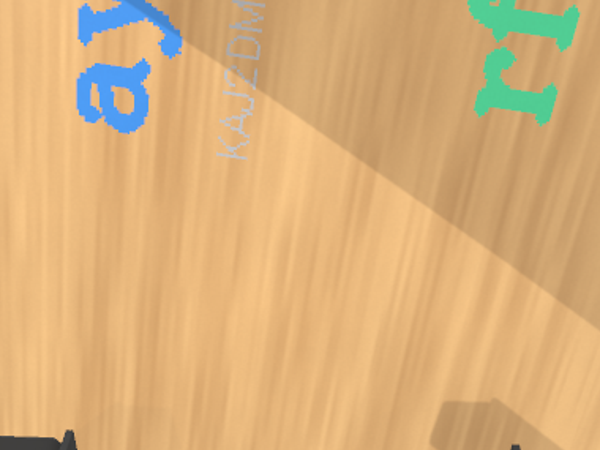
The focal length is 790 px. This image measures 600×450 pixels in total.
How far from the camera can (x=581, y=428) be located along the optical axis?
0.705ft

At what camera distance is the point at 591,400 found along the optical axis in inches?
8.32

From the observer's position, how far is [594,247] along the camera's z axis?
0.639 feet

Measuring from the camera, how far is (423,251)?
19.7 cm

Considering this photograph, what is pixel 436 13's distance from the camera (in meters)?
0.176
